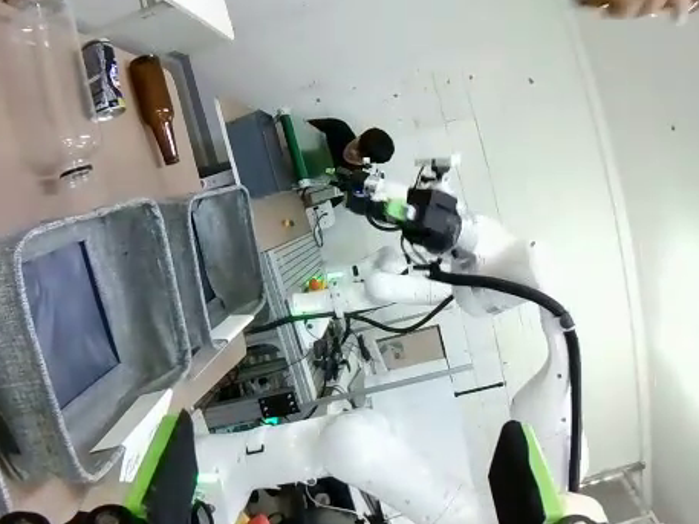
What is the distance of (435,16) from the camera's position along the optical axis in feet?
9.63

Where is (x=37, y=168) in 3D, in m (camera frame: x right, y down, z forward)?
(-0.359, -0.114, 0.569)

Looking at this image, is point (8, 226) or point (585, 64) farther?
point (585, 64)

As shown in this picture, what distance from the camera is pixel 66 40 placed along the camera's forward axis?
67.9 centimetres

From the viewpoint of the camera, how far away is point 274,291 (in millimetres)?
2002

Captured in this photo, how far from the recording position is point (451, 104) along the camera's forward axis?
10.035ft

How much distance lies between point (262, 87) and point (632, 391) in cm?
303.3

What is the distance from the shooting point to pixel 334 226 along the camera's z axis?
2926 mm

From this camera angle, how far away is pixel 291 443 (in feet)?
3.02

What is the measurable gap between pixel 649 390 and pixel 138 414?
352.3cm

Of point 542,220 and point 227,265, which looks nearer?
point 227,265

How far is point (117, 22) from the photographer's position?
45.73 inches

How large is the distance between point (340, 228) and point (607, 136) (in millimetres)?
1714

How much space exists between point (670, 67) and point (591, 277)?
1.38m

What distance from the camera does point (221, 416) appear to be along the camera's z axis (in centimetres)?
213.7

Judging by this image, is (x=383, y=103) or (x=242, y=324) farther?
(x=383, y=103)

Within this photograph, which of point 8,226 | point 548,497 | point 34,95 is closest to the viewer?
point 548,497

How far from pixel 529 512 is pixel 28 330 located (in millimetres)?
377

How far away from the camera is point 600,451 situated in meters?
3.43

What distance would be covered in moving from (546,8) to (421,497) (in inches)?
117.31

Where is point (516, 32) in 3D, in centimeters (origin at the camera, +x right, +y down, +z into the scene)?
(97.6, -133.1, 294.9)

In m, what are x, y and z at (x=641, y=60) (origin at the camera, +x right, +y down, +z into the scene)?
(1.533, -1.066, 2.507)

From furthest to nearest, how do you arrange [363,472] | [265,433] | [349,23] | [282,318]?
[349,23]
[282,318]
[265,433]
[363,472]
